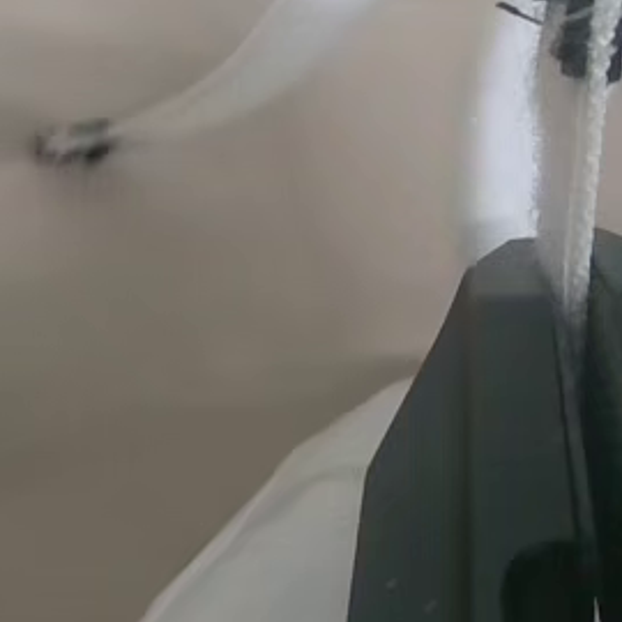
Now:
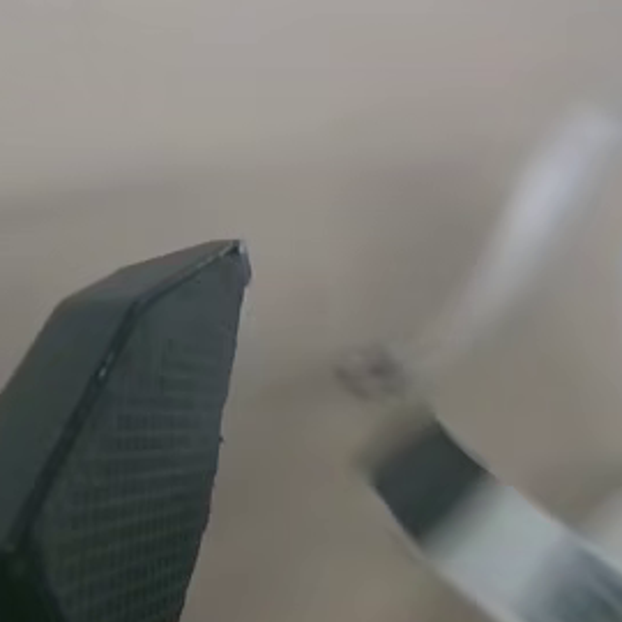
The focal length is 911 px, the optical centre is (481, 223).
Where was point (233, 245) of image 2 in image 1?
moved
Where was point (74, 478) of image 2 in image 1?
on the gripper
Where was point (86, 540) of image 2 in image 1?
on the gripper
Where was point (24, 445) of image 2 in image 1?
on the gripper
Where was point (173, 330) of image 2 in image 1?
on the gripper
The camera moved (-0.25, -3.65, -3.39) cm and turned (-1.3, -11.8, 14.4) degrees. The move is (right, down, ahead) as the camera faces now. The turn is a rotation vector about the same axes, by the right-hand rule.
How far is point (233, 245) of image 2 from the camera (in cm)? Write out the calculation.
Match in image 1: it moved, so can't triangulate
Depth ≈ 10.3 cm
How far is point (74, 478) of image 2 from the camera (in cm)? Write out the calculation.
Match in image 1: it moves with the camera, so can't triangulate
Depth ≈ 6.2 cm
